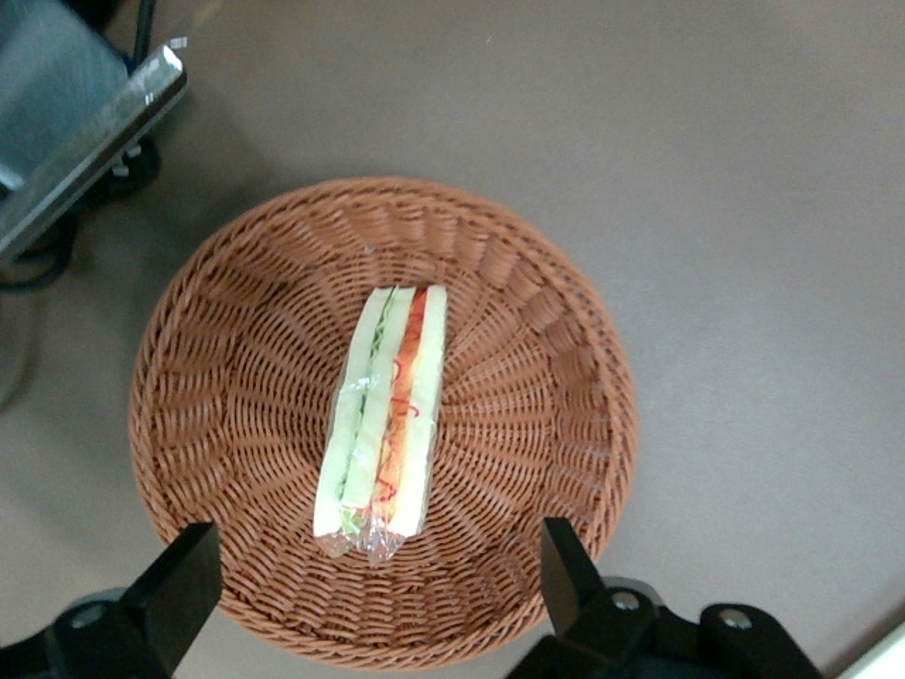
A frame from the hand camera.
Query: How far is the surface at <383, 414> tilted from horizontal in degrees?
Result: 44
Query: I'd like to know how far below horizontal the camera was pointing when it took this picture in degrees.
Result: 84
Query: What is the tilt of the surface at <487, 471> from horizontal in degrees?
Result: 5
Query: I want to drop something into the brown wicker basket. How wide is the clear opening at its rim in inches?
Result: 10.6
